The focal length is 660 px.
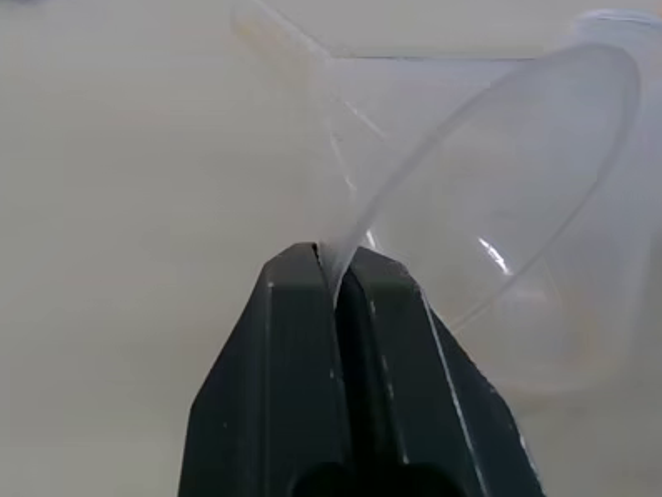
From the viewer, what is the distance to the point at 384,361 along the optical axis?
0.066 meters

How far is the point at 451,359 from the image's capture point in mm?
69

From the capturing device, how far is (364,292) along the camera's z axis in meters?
0.076

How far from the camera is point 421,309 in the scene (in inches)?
2.93

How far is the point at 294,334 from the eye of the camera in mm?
68

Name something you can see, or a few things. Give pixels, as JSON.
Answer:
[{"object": "funnel", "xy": [477, 172]}]
